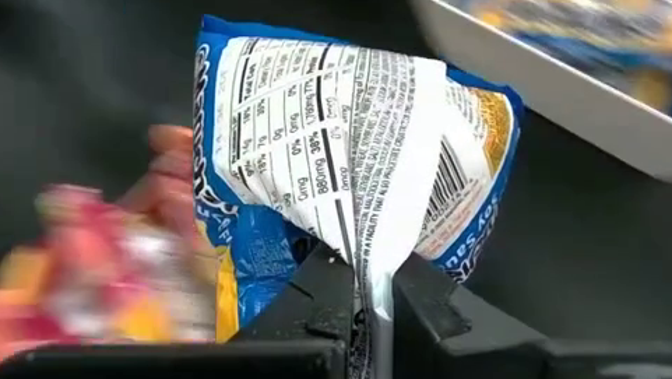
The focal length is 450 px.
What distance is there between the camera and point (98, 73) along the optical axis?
0.378 meters

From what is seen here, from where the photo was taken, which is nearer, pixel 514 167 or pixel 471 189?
pixel 471 189

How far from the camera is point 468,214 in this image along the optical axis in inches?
4.29

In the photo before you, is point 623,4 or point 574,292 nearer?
point 623,4

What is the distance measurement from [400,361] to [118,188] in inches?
12.87

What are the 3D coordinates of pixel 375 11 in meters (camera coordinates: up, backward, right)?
(0.127, -0.321, 0.028)

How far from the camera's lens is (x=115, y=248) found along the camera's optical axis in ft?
0.698

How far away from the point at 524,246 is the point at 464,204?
0.178m

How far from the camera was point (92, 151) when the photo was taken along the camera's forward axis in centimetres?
36.2

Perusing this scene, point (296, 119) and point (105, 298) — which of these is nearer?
point (296, 119)

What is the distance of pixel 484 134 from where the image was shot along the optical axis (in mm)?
108

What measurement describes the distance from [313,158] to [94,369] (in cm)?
6.9

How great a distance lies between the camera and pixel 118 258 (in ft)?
0.690

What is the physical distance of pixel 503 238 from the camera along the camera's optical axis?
269mm

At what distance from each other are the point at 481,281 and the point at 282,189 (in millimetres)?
201

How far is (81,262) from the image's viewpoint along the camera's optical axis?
0.670 ft

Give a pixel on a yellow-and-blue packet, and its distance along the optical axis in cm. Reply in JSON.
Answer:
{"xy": [348, 134], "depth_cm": 9.9}

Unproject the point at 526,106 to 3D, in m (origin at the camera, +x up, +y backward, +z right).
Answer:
(0.051, -0.281, 0.117)
